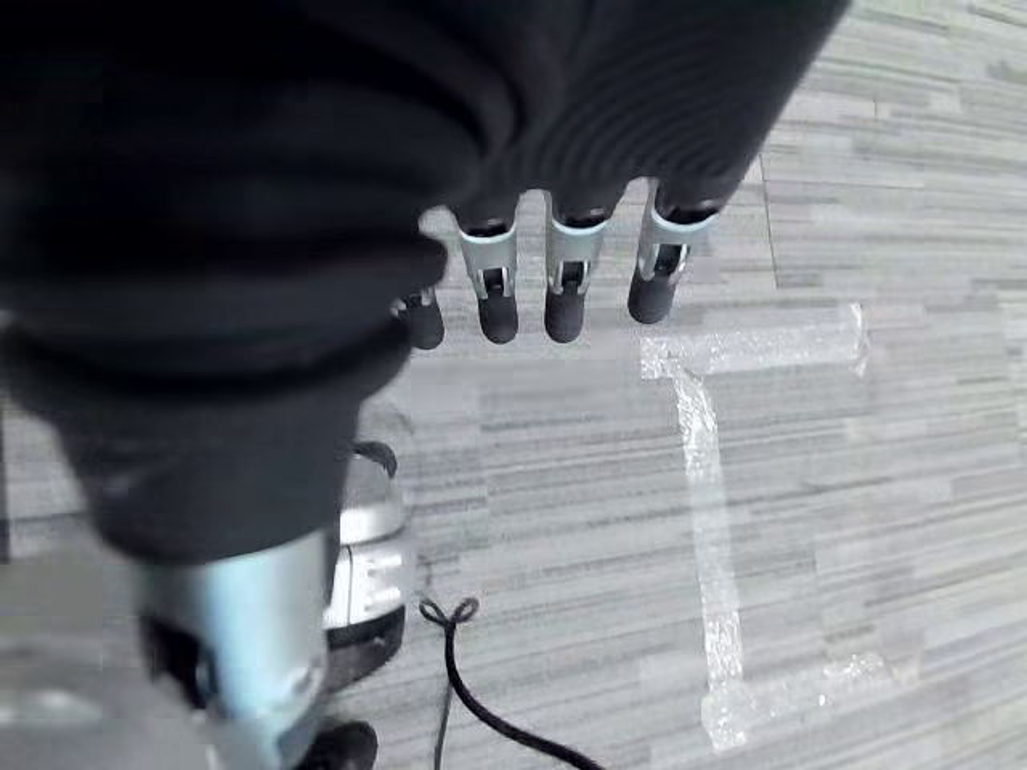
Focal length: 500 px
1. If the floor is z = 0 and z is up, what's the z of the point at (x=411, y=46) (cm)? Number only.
54.3
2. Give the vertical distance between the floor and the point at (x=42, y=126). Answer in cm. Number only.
50.5
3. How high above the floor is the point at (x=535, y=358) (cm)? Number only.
0.0
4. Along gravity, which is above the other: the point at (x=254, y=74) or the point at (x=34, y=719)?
point at (x=254, y=74)
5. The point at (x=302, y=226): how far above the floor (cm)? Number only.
52.5
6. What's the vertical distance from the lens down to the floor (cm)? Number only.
59.3
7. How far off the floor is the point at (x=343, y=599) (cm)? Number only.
31.5
